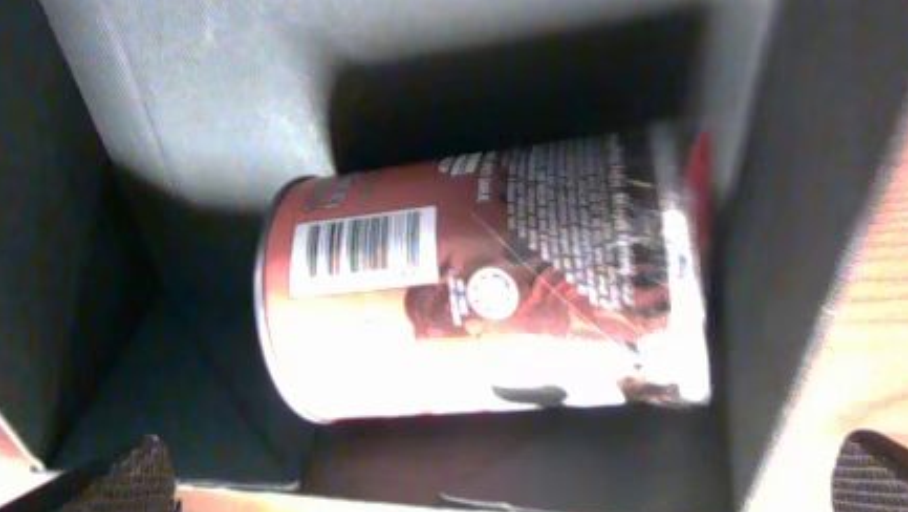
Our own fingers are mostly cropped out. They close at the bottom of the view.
**Question:** In this image, how far are the gripper's fingertips from the can located at (479,280)?
**Answer:** 2.4 inches

